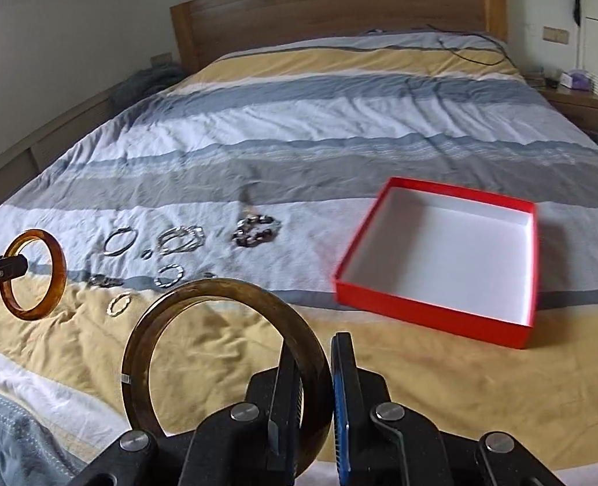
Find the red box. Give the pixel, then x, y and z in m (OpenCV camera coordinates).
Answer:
(430, 305), at (0.120, 0.057, 0.309)

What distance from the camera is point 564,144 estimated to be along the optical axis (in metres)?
0.585

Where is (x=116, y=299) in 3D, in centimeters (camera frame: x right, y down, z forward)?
(-24.8, 7.5, 43.6)

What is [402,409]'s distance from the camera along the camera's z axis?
0.075 m

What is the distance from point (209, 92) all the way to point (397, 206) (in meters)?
1.211

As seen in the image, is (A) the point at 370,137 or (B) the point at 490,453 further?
(A) the point at 370,137

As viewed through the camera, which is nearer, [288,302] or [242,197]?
[288,302]

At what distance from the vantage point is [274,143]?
75.7cm

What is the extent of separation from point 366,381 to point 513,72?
1557 mm

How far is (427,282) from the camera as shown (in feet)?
1.233

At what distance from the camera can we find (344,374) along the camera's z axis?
90 mm

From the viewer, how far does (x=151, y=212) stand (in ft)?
1.989

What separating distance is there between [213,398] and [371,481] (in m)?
0.278

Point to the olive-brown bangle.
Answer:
(216,291)

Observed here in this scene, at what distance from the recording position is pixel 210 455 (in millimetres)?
63

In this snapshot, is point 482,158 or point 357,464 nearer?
point 357,464

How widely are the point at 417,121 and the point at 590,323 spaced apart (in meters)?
0.610

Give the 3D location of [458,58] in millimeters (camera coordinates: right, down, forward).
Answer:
(651, -772, 1228)

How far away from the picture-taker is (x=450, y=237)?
42.2 cm
